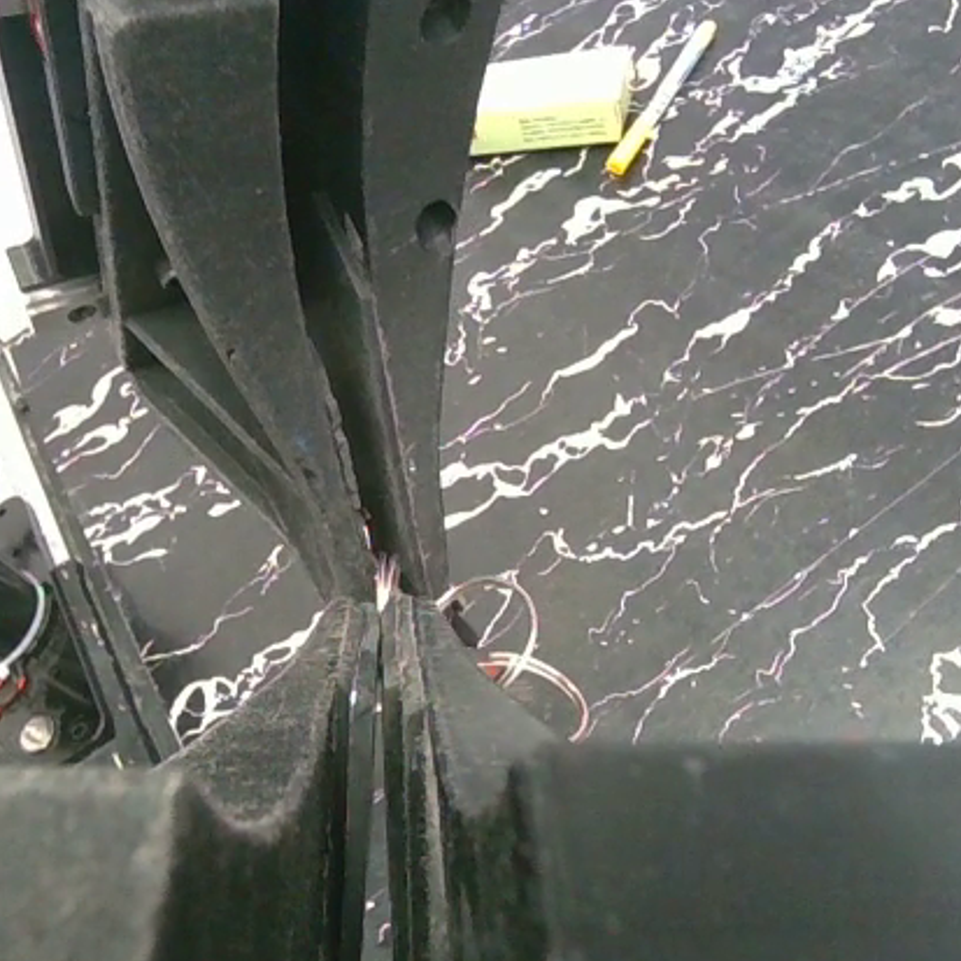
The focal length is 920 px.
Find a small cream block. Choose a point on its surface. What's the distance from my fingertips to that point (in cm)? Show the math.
Where the fingertips would meet: pixel (354, 600), depth: about 14.9 cm
Small cream block: pixel (559, 98), depth: about 55.8 cm
Forward = object depth - fingertip depth = 55.8 - 14.9 = 40.9 cm
Right of the fingertips: about 10.3 cm
Down from the fingertips: about -26.1 cm
Straight-line distance = sqrt(forward^2 + right^2 + down^2) = sqrt(40.9^2 + 10.3^2 + (-26.1)^2) = 49.6 cm
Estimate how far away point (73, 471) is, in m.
0.58
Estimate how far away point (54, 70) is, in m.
0.12
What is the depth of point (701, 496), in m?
0.42
